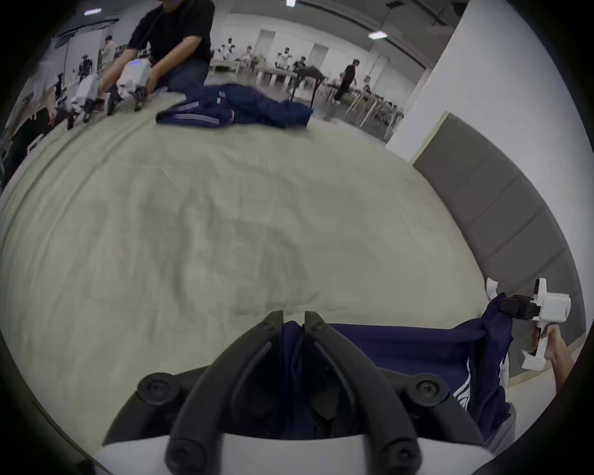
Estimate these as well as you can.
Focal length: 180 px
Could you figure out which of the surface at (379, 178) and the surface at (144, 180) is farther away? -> The surface at (379, 178)
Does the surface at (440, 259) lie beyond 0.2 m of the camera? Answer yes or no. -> Yes
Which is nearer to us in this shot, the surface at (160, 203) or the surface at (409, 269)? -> The surface at (160, 203)
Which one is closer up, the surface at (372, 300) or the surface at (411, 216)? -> The surface at (372, 300)
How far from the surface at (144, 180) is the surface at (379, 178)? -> Roughly 0.553 m
